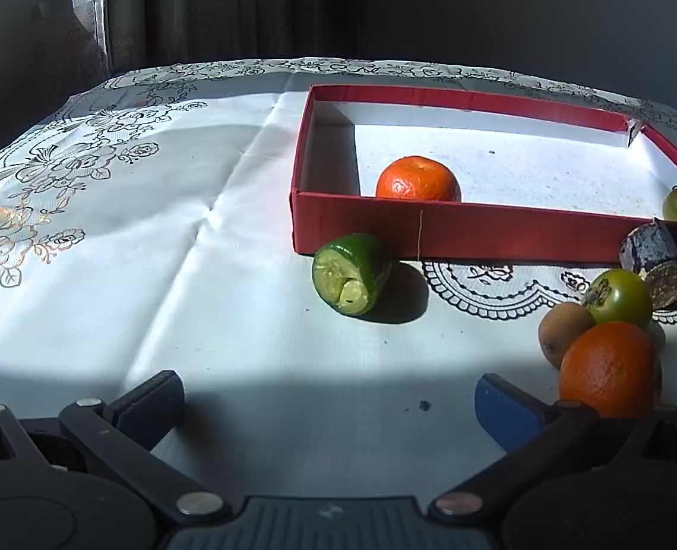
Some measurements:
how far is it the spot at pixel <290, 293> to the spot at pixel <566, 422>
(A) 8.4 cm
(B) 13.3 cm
(B) 13.3 cm
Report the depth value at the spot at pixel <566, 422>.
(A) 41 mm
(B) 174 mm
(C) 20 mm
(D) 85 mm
(D) 85 mm
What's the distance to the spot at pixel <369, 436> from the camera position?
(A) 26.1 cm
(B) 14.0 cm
(B) 14.0 cm
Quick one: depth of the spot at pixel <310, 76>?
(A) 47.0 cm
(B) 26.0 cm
(A) 47.0 cm
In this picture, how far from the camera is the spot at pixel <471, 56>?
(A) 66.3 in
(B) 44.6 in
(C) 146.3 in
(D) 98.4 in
(B) 44.6 in
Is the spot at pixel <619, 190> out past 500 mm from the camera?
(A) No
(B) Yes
(A) No
